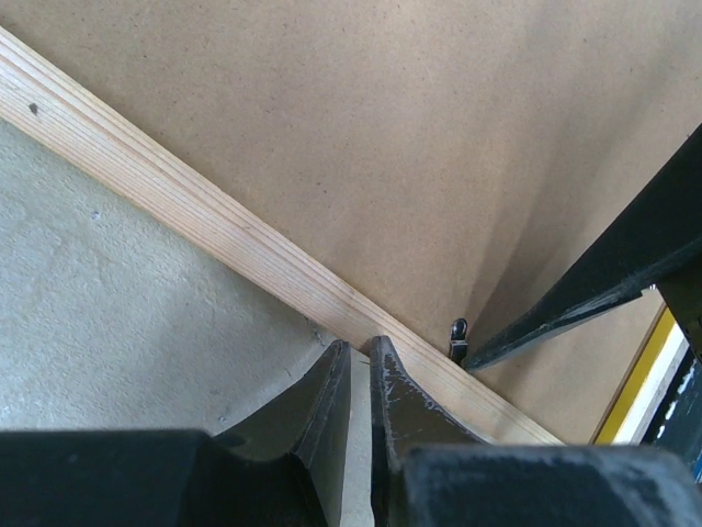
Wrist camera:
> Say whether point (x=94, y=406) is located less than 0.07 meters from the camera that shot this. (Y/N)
N.
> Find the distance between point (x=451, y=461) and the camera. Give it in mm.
31 millimeters, roughly.
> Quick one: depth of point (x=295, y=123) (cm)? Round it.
Point (x=295, y=123) sits about 14 centimeters away.
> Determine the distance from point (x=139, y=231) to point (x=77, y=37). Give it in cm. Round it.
Roughly 5 centimeters.
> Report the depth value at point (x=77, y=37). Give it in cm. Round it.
12 centimeters from the camera.
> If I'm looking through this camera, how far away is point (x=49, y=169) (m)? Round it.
About 0.12 meters from the camera.
